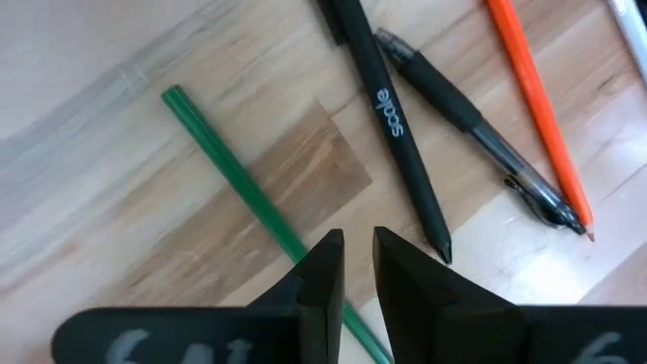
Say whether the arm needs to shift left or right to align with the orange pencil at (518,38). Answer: Right
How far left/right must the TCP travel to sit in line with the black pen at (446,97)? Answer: 3.7 centimeters right
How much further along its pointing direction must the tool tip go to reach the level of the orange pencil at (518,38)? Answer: 5.3 centimeters
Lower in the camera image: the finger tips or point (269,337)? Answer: Point (269,337)
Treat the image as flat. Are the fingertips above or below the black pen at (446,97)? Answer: Below
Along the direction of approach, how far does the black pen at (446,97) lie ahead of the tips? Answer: 3.7 centimeters
